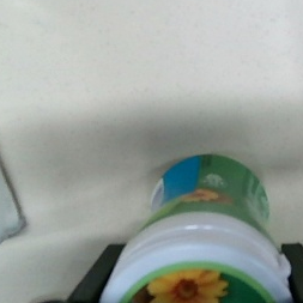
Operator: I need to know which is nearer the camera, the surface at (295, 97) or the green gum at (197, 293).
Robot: the green gum at (197, 293)
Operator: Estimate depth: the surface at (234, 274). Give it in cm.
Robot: 11.7 cm
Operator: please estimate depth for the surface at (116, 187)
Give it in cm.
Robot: 20.8 cm
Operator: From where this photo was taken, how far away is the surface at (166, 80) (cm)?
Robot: 19.2 cm
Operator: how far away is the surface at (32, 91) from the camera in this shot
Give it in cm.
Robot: 20.4 cm
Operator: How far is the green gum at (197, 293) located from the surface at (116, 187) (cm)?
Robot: 9.4 cm
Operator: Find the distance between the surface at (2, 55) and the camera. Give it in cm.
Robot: 20.2 cm
